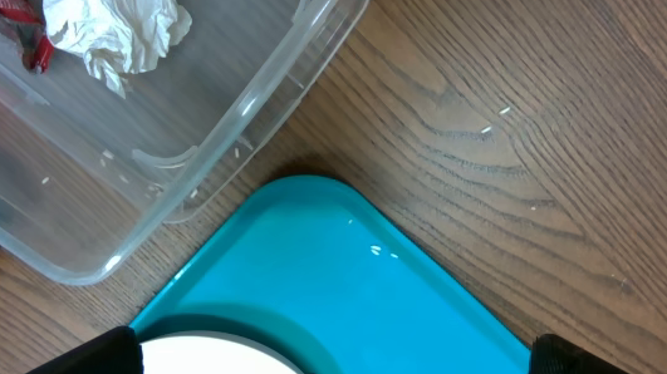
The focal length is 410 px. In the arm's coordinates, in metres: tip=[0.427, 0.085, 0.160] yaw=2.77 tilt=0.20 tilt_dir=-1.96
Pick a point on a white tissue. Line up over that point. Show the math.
White tissue: at (116, 18)
Spot straight below the gripper: (335, 194)
Gap right in the image ≈ -0.102 m
Gap up in the image ≈ 0.092 m
Image right, in the arm's axes = (cos(yaw), sin(yaw)) = (cos(2.77), sin(2.77)) = (-0.932, 0.363)
Image up, in the arm's axes = (-sin(yaw), cos(yaw)) = (-0.363, -0.932)
Move = gap right · image right + gap up · image up = -0.102 · (-0.932, 0.363) + 0.092 · (-0.363, -0.932) = (0.062, -0.123) m
Goal = tip + move = (0.427, 0.085) + (0.062, -0.123) = (0.489, -0.038) m
Length of the move = √(0.062² + (-0.123)²) = 0.138 m
Lined up before moving (within 0.02 m)? 0.138 ≥ 0.02, so no
